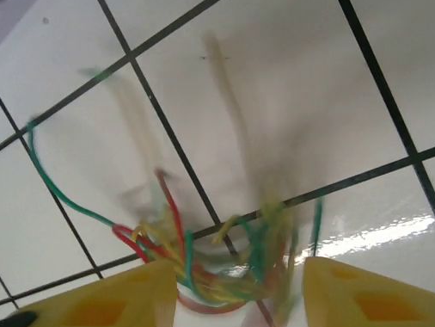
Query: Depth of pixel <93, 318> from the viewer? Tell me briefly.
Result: In this image, the depth of pixel <93, 318> is roughly 7.5 cm.
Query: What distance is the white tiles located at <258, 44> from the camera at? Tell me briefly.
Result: The camera sees the white tiles located at <258, 44> at a depth of 14.8 cm.
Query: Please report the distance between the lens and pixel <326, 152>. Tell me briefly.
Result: The z-distance from the camera to pixel <326, 152> is 15.1 cm.
